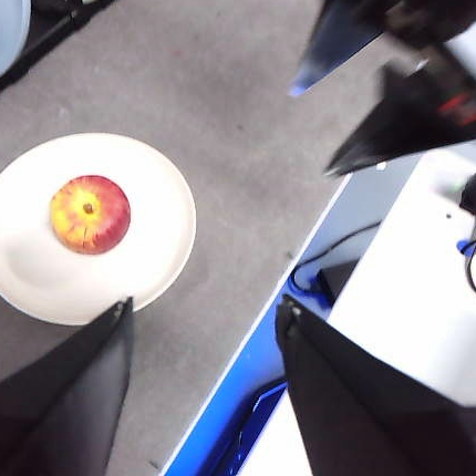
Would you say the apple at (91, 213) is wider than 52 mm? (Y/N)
Y.

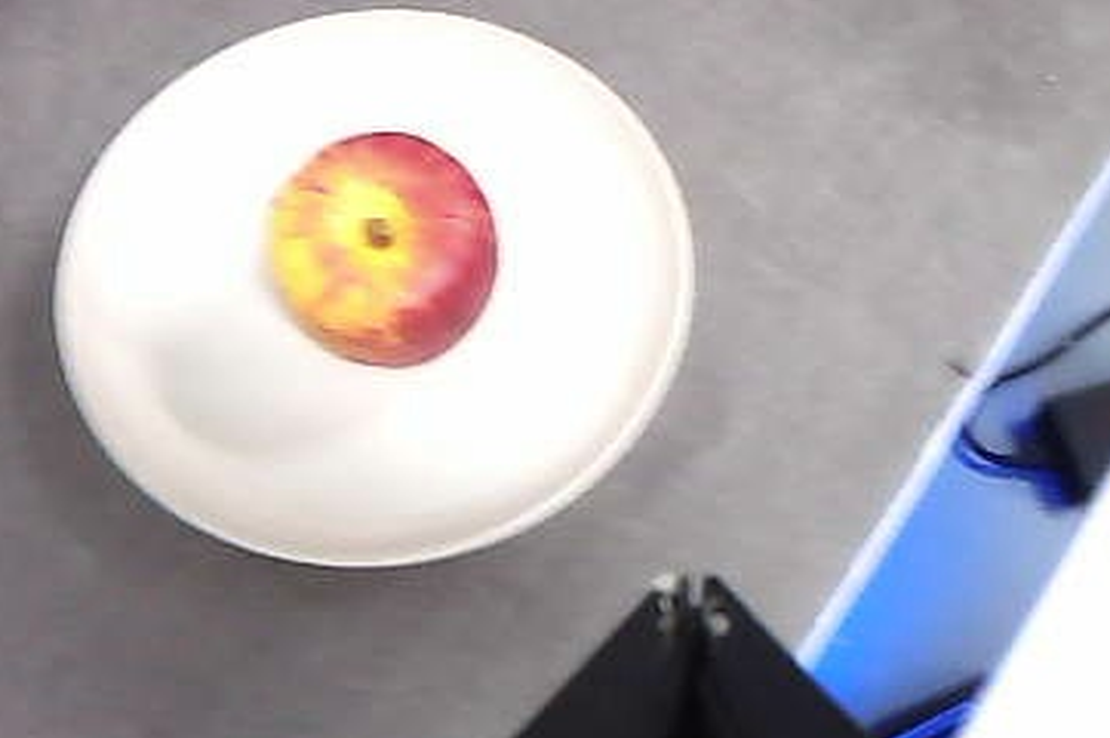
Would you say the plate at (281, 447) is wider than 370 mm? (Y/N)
N.

